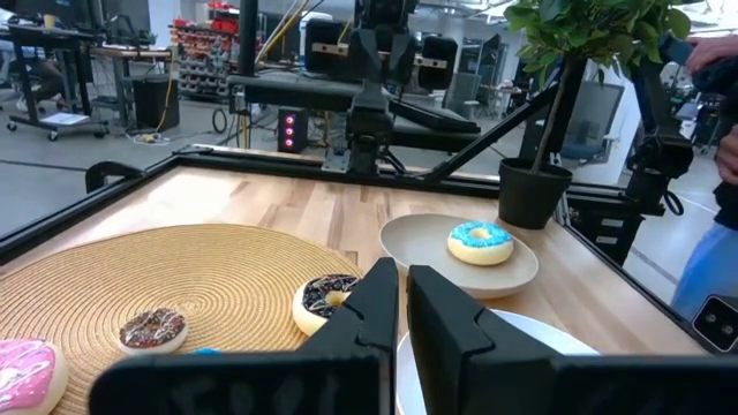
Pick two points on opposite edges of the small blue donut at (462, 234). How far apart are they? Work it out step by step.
True size ≈ 7.9 cm
Edges: (451, 234), (509, 234)
Apparent size = 509 - 451 = 58 px
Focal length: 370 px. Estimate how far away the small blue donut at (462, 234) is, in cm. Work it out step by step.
Depth = focal length × true size / apparent size = 370 × 7.9 / 58 = 50.4 cm
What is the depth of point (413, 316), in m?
0.093
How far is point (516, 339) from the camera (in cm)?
6.3
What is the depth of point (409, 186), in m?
0.853
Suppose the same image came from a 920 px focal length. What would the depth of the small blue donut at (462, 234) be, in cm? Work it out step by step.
Depth = focal length × true size / apparent size = 920 × 7.9 / 58 = 125.3 cm
